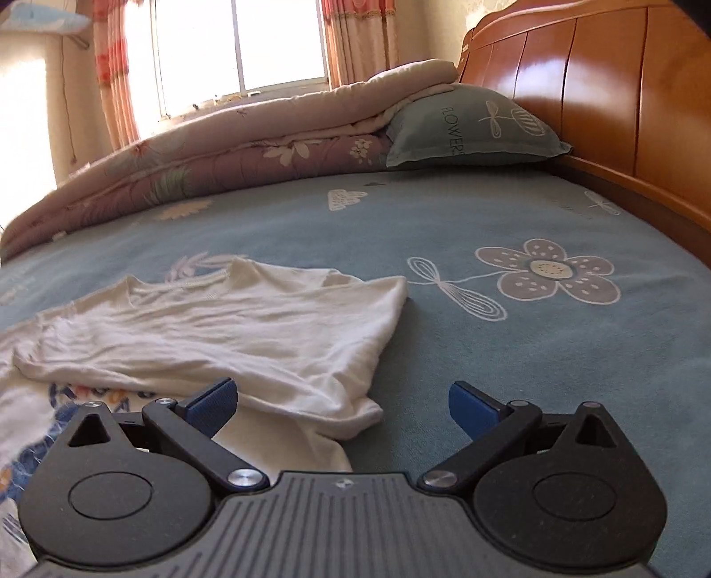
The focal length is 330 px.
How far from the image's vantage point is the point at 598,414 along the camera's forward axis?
0.068m

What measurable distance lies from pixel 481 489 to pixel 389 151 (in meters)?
0.721

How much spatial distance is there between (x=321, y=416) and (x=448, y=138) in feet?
2.121

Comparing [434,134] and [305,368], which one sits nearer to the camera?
[305,368]

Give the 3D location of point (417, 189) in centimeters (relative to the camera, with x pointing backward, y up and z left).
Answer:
(-55.5, 20.6, -13.1)

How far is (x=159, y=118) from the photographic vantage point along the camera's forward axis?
2.003 metres

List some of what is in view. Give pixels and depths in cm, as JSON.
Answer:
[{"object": "green pillow", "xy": [471, 129], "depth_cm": 59.6}, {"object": "blue flowered sheet", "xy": [533, 338], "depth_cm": 20.5}, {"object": "rolled quilt", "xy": [231, 151], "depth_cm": 76.9}]

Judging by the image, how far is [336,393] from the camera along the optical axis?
6.64 inches

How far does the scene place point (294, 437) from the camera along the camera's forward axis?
15.7 cm

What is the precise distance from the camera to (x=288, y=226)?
0.447 m

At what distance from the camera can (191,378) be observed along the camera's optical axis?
18.7cm

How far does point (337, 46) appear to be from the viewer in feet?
5.536

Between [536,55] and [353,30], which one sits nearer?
[536,55]

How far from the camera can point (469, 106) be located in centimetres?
60.6

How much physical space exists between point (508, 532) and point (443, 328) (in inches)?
7.76

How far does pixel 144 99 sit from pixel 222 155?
2017 millimetres

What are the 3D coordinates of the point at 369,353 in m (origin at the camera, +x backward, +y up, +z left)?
(-0.197, -0.028, -0.015)

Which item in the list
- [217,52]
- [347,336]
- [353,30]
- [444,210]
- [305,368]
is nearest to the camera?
[305,368]
